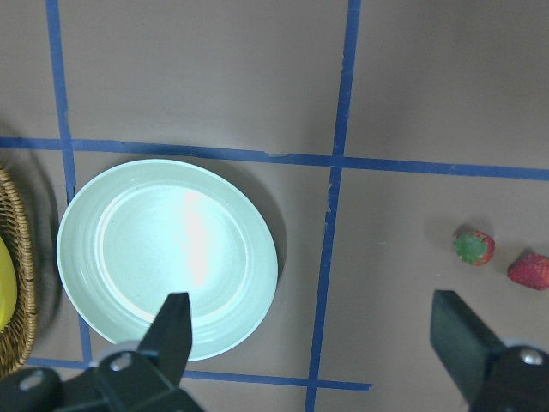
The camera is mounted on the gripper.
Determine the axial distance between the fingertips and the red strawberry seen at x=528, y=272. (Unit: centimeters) Roughly 18.8 centimeters.
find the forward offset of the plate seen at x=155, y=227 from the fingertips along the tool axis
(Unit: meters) About 0.203 meters, forward only.
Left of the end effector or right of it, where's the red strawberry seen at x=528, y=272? Right, judging by the image.
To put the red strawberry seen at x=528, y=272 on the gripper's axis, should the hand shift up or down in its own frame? Move down.
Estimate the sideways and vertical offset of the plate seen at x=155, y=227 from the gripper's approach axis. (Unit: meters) Move 0.131 meters to the left and 0.025 meters down.
